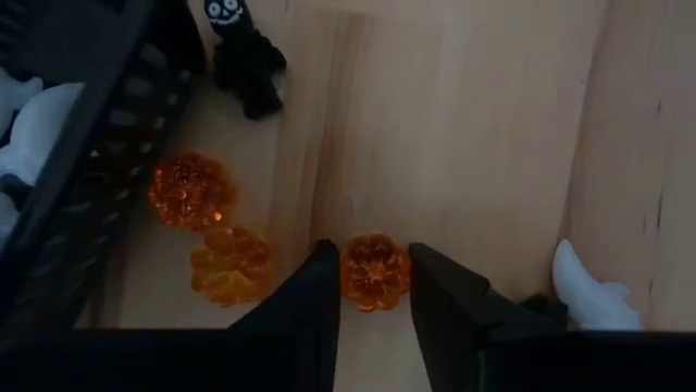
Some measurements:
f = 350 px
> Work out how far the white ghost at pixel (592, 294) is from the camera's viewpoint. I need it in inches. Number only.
4.2
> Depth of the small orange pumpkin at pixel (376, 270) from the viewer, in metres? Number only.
0.103
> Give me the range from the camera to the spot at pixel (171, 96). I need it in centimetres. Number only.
8.8
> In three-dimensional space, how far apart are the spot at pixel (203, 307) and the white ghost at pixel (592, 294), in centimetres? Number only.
12.1
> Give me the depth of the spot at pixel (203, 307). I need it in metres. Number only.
0.110
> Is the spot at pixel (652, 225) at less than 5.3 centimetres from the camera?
no
